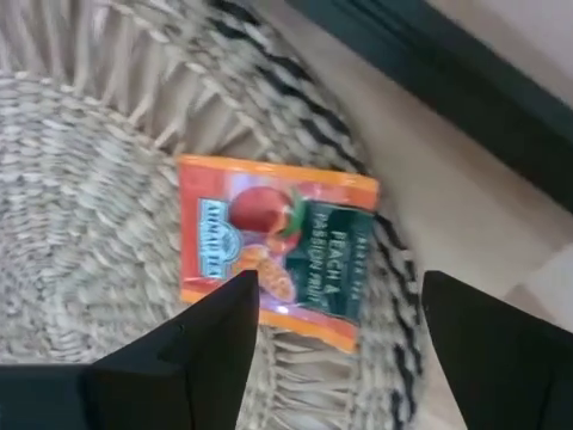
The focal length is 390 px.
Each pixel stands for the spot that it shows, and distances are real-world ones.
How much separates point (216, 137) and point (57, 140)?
0.256 ft

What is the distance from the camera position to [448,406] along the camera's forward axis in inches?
5.81

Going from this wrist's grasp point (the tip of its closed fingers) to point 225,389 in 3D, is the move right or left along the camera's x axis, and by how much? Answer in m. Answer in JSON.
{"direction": "left", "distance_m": 0.028}

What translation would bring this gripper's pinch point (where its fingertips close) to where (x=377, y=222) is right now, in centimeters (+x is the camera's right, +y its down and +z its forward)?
(1.5, -1.7, 2.2)

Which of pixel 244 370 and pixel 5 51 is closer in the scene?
pixel 244 370

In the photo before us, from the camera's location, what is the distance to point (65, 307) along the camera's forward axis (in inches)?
8.15

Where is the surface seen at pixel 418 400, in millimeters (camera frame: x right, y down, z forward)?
(52, 73, 149)

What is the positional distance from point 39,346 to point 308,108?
8.38 inches

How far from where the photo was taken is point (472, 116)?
0.351ft

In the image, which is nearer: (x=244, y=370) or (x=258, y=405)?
(x=244, y=370)

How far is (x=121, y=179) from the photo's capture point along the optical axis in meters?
0.165

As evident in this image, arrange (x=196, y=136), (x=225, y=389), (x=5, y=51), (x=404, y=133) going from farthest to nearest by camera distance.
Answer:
(x=5, y=51) > (x=196, y=136) > (x=404, y=133) > (x=225, y=389)

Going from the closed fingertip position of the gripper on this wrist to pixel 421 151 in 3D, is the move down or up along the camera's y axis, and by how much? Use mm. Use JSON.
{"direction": "up", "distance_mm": 40}

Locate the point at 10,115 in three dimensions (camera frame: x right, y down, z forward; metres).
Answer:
(-0.121, -0.044, 0.176)

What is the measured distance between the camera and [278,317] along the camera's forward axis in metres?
0.147

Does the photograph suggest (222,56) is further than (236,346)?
Yes

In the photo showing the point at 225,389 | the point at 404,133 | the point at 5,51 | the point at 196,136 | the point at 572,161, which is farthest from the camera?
the point at 5,51

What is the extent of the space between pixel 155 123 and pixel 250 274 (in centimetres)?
7.7

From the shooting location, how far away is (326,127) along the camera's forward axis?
0.125 m

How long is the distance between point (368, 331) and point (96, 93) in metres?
0.140

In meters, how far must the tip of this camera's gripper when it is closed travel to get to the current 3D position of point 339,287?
0.029

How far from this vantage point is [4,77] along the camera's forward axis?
169 millimetres

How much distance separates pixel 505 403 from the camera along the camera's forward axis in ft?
0.225

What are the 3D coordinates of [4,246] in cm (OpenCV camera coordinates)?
(-14.7, 1.7, 20.9)

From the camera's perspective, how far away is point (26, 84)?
0.166m

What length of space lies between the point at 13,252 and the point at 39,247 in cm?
2.1

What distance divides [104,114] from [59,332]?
13.1 centimetres
